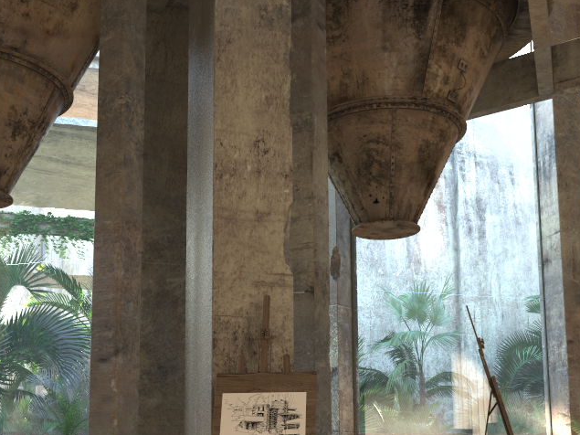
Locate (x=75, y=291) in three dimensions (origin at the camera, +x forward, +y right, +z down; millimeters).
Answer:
(45585, -12303, 4240)

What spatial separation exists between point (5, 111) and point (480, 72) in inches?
213

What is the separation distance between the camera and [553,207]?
1349 cm

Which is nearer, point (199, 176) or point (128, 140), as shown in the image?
point (199, 176)

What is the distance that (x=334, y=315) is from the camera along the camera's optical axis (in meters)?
12.0

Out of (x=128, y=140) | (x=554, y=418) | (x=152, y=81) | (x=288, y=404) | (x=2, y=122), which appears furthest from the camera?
(x=554, y=418)

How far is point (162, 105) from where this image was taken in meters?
9.95

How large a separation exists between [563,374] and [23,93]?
9.11 meters

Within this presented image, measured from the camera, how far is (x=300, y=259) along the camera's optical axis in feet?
25.5

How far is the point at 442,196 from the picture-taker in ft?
184

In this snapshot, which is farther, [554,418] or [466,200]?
[466,200]

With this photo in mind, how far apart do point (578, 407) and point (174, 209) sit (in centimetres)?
726

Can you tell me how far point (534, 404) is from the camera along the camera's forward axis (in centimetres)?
5109

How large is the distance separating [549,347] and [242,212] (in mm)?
8696

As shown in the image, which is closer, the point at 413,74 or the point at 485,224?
the point at 413,74

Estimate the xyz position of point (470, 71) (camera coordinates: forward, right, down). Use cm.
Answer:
(968, 208, -165)

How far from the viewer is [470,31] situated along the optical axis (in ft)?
31.1

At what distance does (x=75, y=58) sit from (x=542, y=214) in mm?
8360

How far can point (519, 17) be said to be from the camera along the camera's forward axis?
1053 cm

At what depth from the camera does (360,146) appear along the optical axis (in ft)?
31.1

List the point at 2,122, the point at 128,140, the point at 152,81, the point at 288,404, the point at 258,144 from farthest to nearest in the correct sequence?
the point at 152,81 → the point at 2,122 → the point at 128,140 → the point at 258,144 → the point at 288,404

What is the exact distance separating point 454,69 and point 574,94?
17.9ft

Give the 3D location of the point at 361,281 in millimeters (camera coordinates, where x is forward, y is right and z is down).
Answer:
(51974, 4603, 4174)
